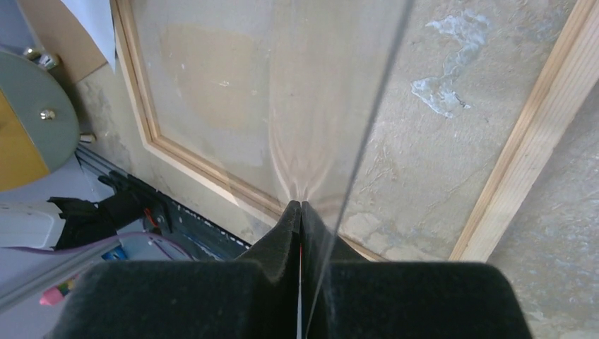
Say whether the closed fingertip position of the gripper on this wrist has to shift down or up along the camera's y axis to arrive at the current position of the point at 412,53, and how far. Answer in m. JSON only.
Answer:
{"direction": "up", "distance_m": 0.091}

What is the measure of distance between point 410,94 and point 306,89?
3.41 inches

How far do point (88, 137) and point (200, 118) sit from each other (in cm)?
39.9

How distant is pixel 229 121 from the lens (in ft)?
1.084

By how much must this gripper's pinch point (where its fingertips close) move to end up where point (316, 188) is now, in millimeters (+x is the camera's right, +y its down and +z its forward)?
(13, -1, 148)

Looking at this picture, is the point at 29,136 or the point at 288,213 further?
the point at 29,136

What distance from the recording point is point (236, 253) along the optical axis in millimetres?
455

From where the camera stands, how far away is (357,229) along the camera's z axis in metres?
0.287

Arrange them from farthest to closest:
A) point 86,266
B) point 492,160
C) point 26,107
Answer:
point 86,266 → point 26,107 → point 492,160

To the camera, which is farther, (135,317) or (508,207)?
(508,207)

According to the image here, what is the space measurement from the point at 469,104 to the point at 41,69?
643 mm

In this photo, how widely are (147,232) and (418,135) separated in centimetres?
60.6

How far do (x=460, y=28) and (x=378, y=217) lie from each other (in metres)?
0.155

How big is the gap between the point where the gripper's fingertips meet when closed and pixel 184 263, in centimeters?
11.6

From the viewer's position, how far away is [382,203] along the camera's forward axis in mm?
256

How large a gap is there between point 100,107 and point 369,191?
1.669ft

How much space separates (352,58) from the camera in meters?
0.218

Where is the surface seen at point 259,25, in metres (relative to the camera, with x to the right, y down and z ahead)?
(-0.037, -0.121, 0.249)

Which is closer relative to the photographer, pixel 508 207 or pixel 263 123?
pixel 508 207

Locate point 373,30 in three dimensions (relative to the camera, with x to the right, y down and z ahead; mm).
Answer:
(45, -94, 200)

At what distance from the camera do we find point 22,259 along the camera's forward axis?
70.8 centimetres

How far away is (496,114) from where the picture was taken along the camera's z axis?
17.7 centimetres

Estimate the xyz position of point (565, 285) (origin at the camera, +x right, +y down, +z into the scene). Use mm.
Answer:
(169, 72, 197)

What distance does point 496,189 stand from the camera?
19.6 cm

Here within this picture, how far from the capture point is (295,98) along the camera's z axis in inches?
10.34

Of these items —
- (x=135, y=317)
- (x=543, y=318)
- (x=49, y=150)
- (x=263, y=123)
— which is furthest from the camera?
(x=49, y=150)

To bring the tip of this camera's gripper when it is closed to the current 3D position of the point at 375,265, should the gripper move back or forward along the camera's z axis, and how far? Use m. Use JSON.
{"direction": "back", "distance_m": 0.116}
